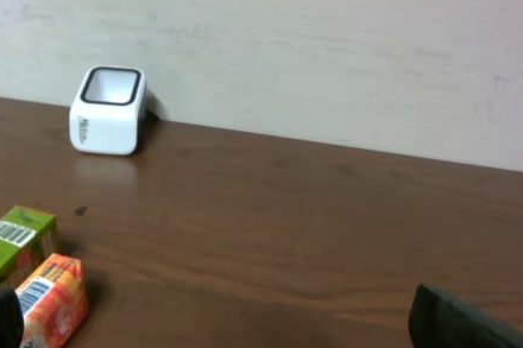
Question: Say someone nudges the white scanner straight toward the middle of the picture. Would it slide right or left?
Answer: right

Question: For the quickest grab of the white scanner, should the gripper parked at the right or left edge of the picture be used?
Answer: left

